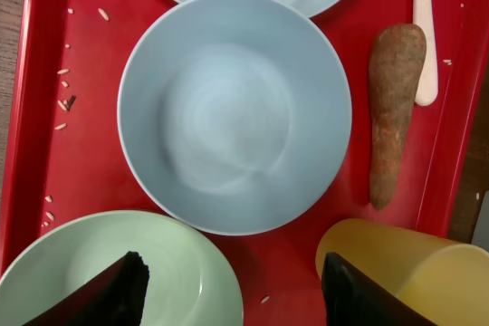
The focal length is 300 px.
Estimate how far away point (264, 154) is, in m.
0.198
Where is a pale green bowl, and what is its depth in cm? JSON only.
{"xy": [174, 266], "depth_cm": 19.1}
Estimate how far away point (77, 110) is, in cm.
17.2
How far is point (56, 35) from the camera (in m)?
0.163
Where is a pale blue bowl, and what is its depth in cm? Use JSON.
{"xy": [234, 118], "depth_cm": 19.2}
